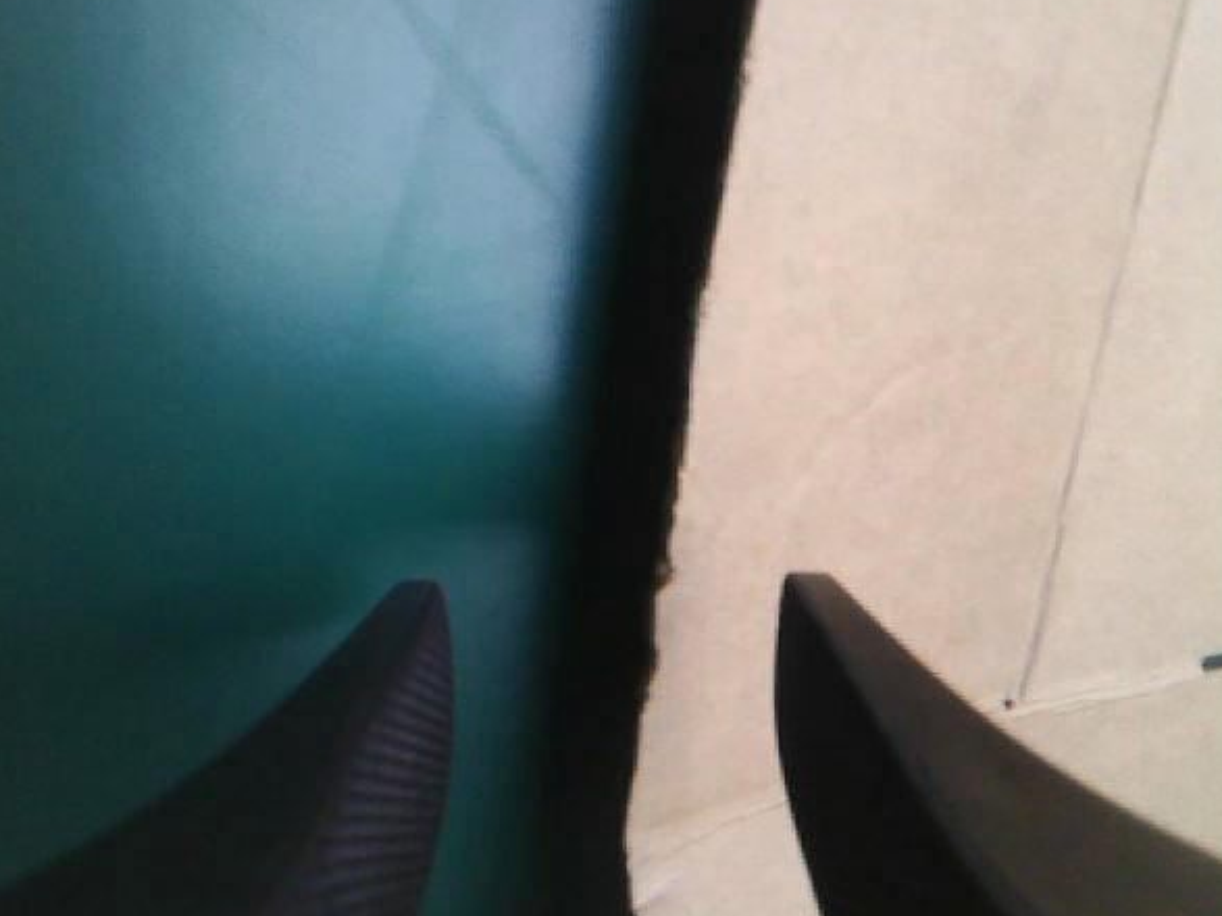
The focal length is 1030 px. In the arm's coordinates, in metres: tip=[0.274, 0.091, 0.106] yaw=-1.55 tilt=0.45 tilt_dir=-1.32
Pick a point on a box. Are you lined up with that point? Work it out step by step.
Box: at (931, 352)
Going straight down, the gripper lands at: (524, 553)
Error right in the picture ~ 0.072 m
Error up in the picture ~ 0.020 m
Picture right, in the arm's axes = (cos(yaw), sin(yaw)) = (cos(-1.55), sin(-1.55)) = (0.021, -1.000)
Picture up, in the arm's axes = (-sin(yaw), cos(yaw)) = (1.000, 0.021)
Move = error right * picture right + error up * picture up = 0.072 * (0.021, -1.000) + 0.020 * (1.000, 0.021) = (0.022, -0.072) m
Target = tip + move = (0.274, 0.091) + (0.022, -0.072) = (0.296, 0.019) m
Distance to move = sqrt(0.022**2 + (-0.072)**2) = 0.075 m
Lined up (within 0.02 m)? 0.075 >= 0.02, so no
